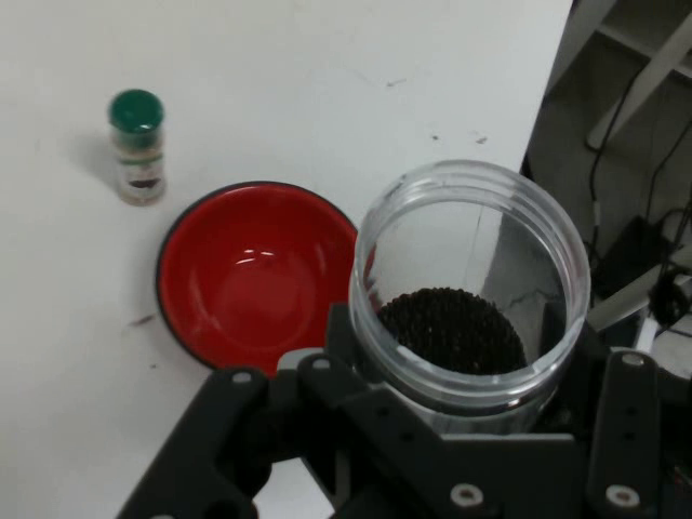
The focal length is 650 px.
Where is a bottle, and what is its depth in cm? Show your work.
Pixel: (137, 146)
Edges: (111, 147), (162, 146)
Apparent size = sqrt((162 - 111)**2 + (147 - 146)**2) = 51 px
Actual size ~ 3.5 cm
Distance = focal length * actual size / apparent size = 650 * 3.5 / 51 = 44.6 cm
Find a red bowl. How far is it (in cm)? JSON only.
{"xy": [255, 277], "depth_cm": 51.7}
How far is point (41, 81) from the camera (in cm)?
55.8
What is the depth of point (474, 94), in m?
0.655
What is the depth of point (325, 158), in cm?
58.7
